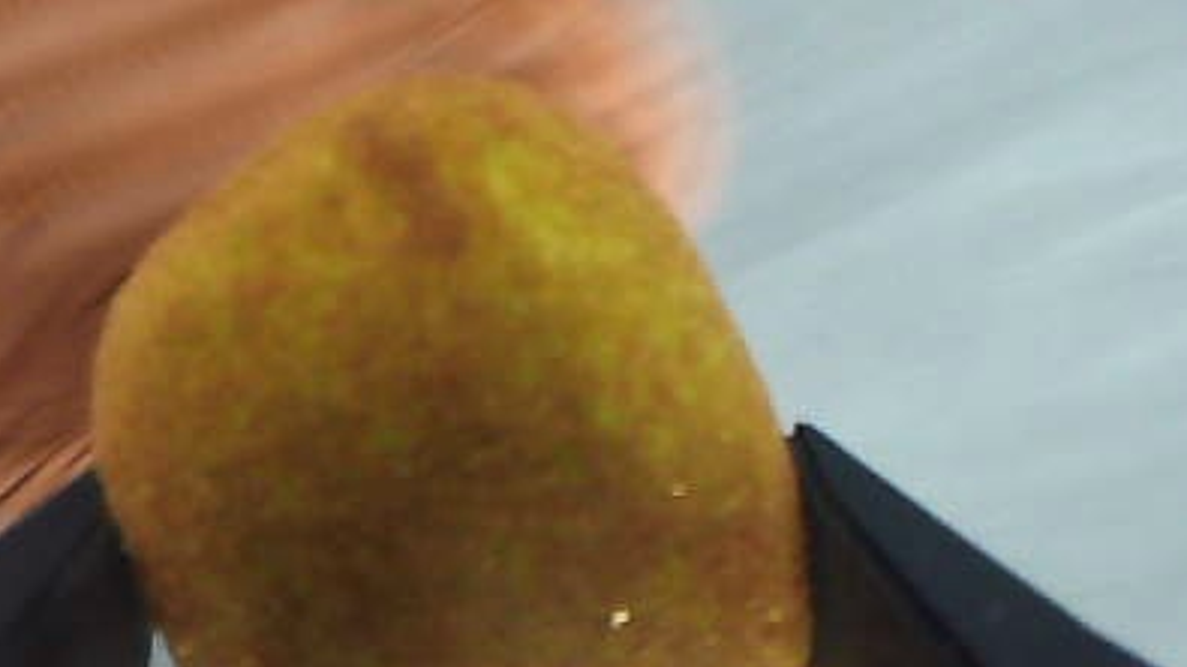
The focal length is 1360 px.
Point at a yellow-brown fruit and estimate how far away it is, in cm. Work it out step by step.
Position in the image: (458, 476)
Opposite edges: (170, 644), (750, 354)
Apparent size = √((750 - 170)² + (644 - 354)²) = 648 px
Real size ≈ 5.1 cm
Distance from the camera = focal length × real size / apparent size = 1360 × 5.1 / 648 = 10.7 cm
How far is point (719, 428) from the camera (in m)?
0.106
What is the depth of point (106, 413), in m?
0.105
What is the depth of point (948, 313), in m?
0.331
